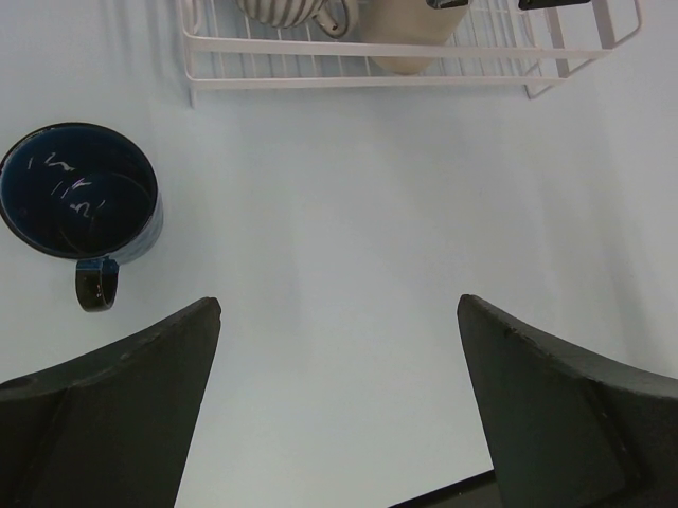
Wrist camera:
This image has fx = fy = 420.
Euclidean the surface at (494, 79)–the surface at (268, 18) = 0.255 m
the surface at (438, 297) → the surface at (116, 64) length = 0.365 m
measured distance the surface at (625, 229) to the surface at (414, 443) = 0.380 m
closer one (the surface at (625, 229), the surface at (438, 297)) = The surface at (438, 297)
